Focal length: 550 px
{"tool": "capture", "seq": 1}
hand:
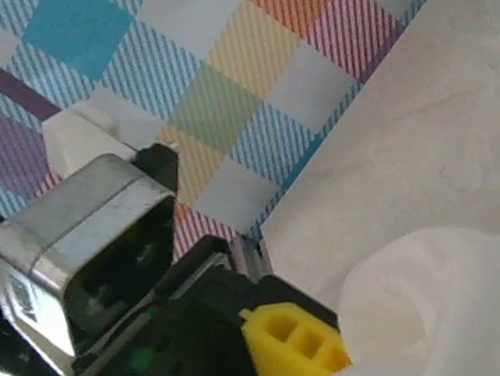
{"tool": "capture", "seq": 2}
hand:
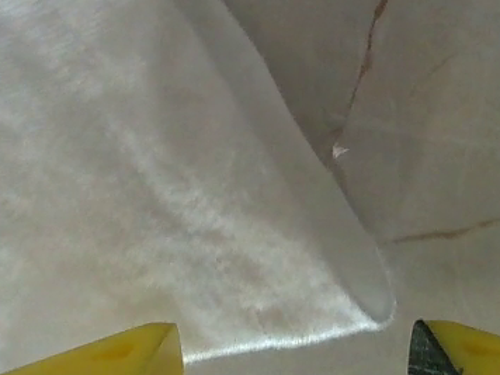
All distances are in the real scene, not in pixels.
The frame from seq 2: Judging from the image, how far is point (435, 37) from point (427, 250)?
Roughly 1.5in in a straight line.
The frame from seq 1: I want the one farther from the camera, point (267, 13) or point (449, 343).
Looks like point (267, 13).
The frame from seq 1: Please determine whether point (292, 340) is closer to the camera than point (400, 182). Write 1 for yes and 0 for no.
1
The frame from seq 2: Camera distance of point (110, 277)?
4.3in or so.
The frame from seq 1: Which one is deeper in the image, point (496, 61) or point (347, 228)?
The more distant is point (347, 228).
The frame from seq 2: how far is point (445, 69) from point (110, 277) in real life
I'd say 2.8in.
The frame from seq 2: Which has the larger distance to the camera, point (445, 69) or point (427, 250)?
The farther one is point (427, 250).
